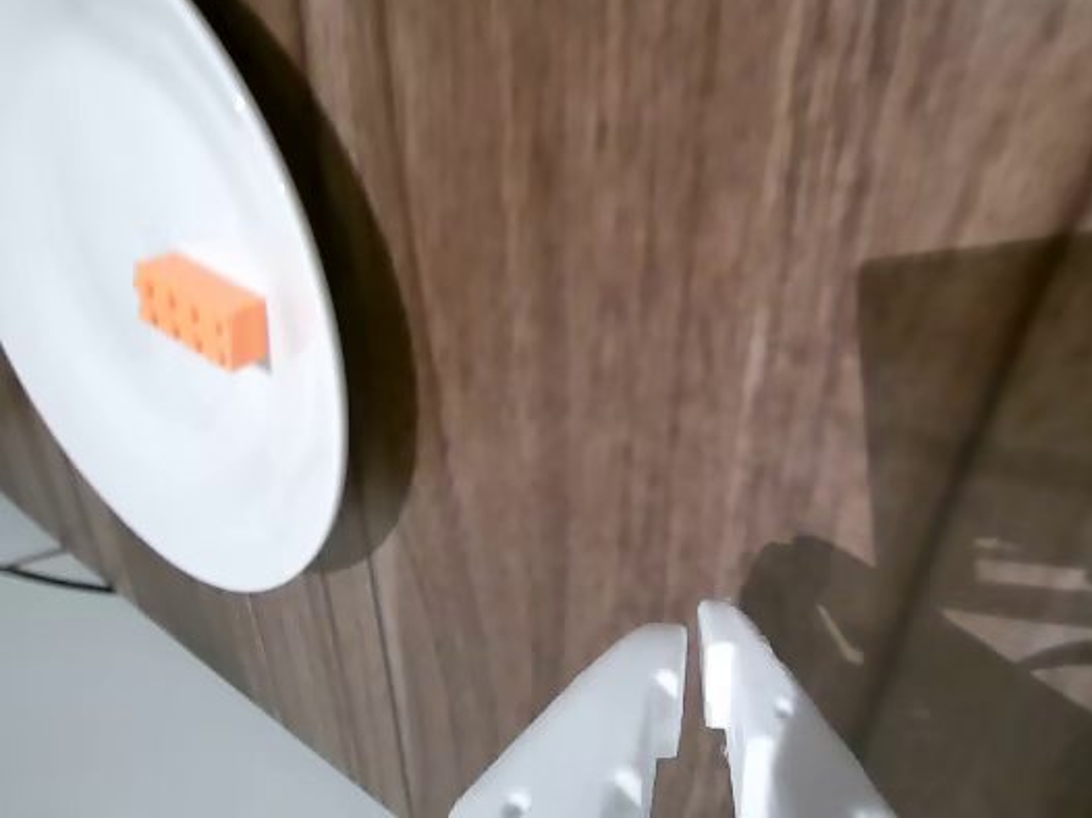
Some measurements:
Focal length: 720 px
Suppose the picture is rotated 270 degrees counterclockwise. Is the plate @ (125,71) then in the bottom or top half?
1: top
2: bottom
1
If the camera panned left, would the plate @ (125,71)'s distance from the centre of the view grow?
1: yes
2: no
2
